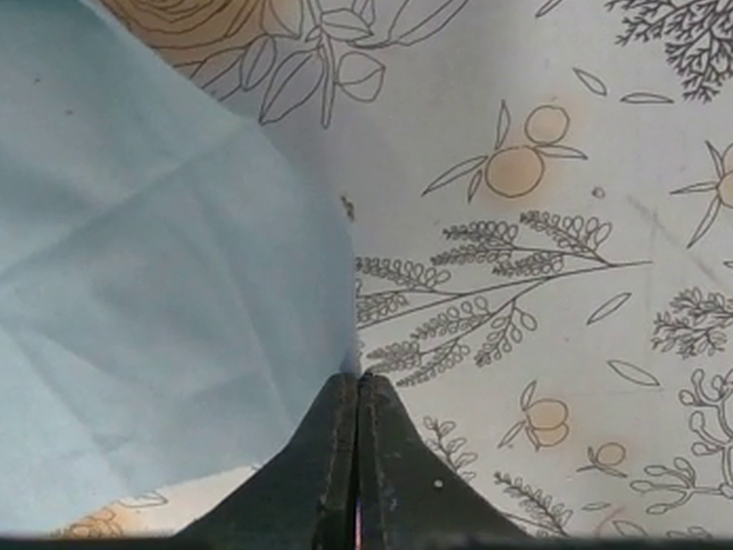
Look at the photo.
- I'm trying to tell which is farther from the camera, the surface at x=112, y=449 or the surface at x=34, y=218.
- The surface at x=112, y=449.
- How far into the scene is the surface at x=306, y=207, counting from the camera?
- 166 mm.
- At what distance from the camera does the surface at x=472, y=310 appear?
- 180 mm.
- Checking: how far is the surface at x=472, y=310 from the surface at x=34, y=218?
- 93 mm.
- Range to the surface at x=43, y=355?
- 180 mm.
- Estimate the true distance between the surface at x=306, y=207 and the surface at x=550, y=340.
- 63 mm.
